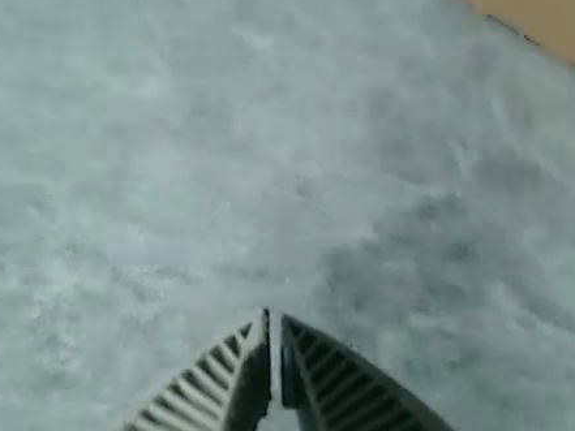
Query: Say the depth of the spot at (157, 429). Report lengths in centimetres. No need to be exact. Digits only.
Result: 9
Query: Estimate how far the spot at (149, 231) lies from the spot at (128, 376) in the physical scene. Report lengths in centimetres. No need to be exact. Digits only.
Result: 5
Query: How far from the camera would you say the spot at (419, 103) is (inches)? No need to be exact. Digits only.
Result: 8
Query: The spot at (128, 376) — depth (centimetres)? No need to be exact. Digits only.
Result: 18
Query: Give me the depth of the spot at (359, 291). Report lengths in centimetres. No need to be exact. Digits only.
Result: 18
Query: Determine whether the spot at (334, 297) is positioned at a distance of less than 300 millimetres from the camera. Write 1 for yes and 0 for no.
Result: 1
